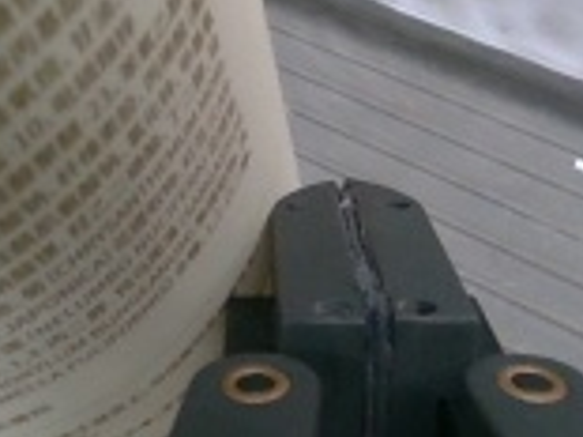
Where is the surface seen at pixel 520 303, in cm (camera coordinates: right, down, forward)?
(4.9, 1.8, 17.5)

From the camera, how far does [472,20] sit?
0.658 ft

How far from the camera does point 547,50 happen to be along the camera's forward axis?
0.196 metres

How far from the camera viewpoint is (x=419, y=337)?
8.2cm

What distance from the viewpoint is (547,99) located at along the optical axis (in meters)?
0.196

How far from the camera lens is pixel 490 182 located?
0.618 ft

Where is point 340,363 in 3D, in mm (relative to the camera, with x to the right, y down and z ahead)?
(5, 15, 82)

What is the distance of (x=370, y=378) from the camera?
0.272ft

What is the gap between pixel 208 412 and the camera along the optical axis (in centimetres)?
6.8

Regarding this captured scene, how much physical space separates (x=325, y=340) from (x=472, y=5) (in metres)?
0.137

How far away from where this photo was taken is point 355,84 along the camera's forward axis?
20.3cm

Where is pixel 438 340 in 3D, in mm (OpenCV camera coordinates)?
(15, 12, 83)

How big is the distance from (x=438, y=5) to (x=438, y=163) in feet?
0.137

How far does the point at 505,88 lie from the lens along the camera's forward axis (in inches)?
7.82
